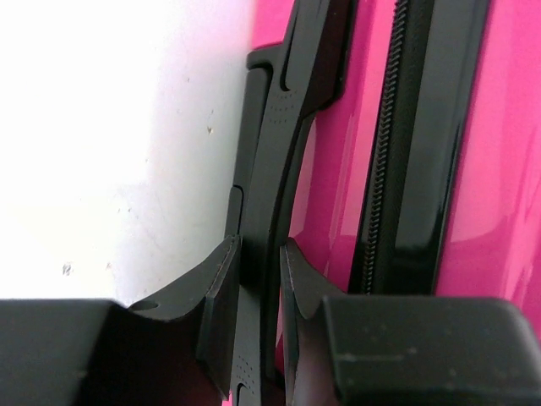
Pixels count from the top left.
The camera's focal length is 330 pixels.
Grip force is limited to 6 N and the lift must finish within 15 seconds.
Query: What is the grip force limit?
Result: 6 N
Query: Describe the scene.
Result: A glossy pink case with a black handle and a black zipper fills the right side of the view. A pale, speckled surface is on the left. Two dark gripper fingers reach in from the bottom, close to the handle.
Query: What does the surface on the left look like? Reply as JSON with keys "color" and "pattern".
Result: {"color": "white", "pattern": "small scattered specks"}
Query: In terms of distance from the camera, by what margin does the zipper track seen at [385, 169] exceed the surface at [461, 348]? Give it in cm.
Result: Around 9.0 centimeters
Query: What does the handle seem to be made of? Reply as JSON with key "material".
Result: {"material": "plastic"}
